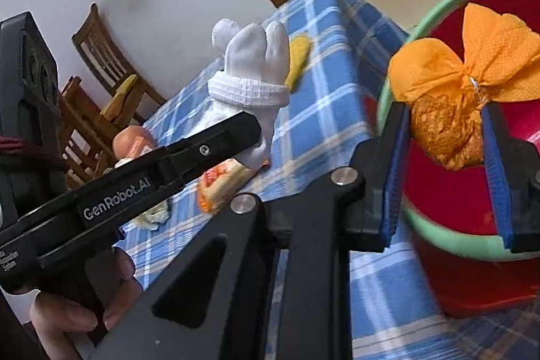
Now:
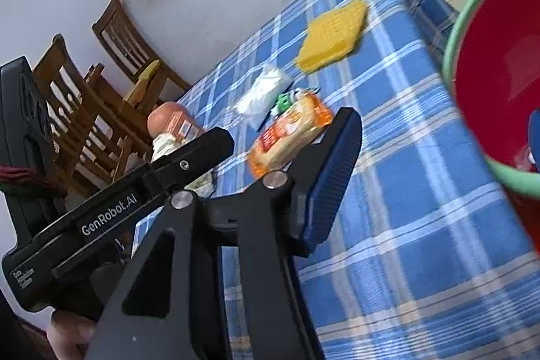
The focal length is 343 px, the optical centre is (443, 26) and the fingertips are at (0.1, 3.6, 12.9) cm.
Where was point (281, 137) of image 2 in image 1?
[222, 174]
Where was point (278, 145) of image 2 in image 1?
[219, 181]
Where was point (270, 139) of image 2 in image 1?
[212, 174]
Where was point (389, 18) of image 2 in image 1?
[328, 57]
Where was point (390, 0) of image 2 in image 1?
[333, 37]
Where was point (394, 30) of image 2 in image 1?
[331, 70]
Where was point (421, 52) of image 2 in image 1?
[352, 96]
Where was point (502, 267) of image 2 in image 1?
[405, 326]
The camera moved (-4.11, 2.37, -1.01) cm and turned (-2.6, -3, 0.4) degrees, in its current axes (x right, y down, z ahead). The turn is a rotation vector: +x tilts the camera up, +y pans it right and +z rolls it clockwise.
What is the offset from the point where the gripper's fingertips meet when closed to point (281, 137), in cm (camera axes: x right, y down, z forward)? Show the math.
Match in image 1: (222, 174)
Lens distortion: too large to triangulate
Depth ≈ 25.5 cm
Right of the camera ≈ -13.6 cm
Down from the camera ≈ 9.3 cm
Offset = (right, down, depth) - fingertips = (-13.6, 9.3, 25.5) - (0.1, 3.6, 12.9) = (-13.7, 5.7, 12.6) cm
Would closing now pinch that exact spot? no
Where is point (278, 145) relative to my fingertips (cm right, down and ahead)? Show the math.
Match in image 1: (219, 181)
Lens distortion: too large to triangulate
Depth ≈ 25.2 cm
Right of the camera ≈ -13.9 cm
Down from the camera ≈ 9.9 cm
Offset = (right, down, depth) - fingertips = (-13.9, 9.9, 25.2) - (0.1, 3.6, 12.9) = (-14.0, 6.3, 12.3) cm
Would closing now pinch that exact spot? no
